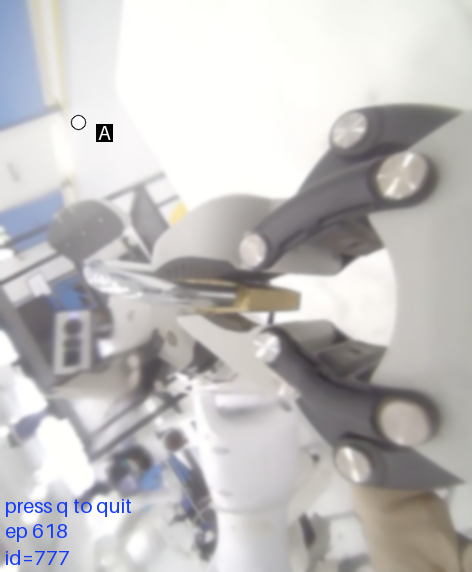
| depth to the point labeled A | 2.67 m. |
